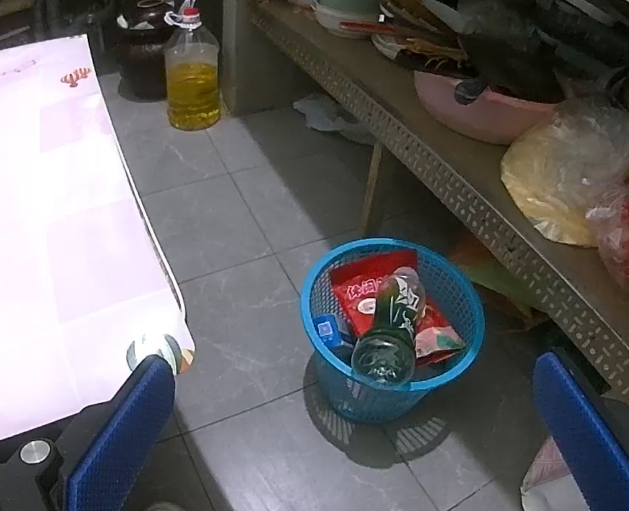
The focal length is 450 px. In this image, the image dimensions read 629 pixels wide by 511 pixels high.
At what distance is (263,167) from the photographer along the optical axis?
1122 millimetres

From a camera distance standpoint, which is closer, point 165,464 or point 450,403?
point 165,464

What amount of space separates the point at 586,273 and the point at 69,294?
1.634 ft

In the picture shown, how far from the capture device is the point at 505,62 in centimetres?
56.9

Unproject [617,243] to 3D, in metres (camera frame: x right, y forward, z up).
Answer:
(0.318, 0.393, 0.009)

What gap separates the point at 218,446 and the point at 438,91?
625 mm

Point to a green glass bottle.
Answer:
[389,329]

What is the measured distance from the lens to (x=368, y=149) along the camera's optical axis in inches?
47.49

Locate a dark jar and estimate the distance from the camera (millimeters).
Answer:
[146,35], 1144 millimeters

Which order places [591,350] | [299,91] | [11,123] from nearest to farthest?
[11,123]
[591,350]
[299,91]

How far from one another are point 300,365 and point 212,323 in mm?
181

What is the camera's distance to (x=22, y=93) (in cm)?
41.8

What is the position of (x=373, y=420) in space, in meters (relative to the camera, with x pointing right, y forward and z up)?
(0.089, 0.665, -0.260)

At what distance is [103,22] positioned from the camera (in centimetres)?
131.6

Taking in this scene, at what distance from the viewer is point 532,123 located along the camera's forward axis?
54.2cm

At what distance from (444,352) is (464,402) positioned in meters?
0.21

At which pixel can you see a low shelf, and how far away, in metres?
(472, 191), 0.535 metres

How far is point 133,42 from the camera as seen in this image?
3.817ft

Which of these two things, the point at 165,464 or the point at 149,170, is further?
the point at 149,170

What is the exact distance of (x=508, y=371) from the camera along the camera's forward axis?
0.77 meters

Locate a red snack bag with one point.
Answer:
(367, 292)

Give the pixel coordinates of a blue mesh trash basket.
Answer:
(432, 263)
